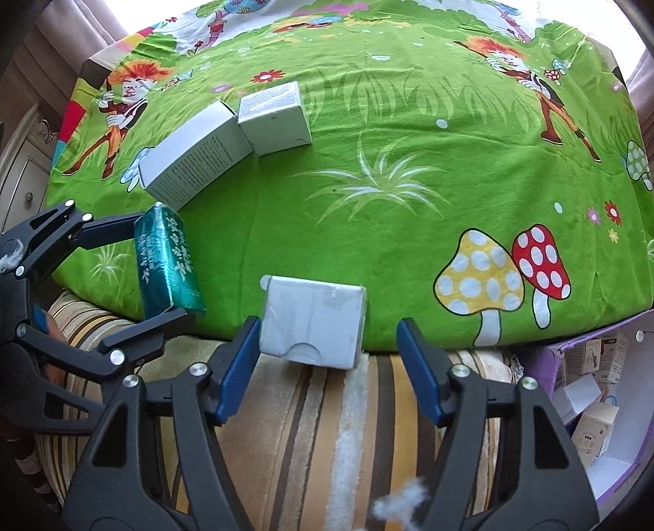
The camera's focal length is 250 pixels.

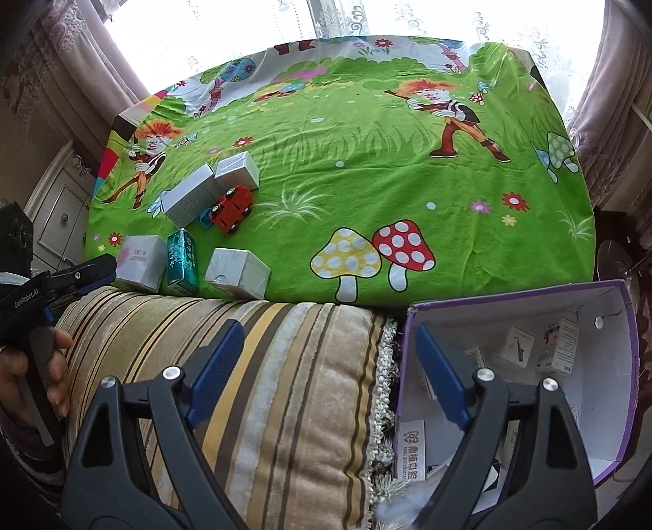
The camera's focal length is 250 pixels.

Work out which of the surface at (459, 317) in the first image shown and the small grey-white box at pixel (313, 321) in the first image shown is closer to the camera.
small grey-white box at pixel (313, 321) in the first image shown

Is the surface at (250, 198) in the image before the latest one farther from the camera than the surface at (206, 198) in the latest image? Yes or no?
No.

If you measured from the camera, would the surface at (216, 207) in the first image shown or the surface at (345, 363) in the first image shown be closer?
surface at (345, 363) in the first image shown

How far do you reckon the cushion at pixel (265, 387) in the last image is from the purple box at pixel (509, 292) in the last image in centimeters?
21.3

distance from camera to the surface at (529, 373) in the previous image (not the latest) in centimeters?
11.8

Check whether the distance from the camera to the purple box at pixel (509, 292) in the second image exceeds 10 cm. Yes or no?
Yes.

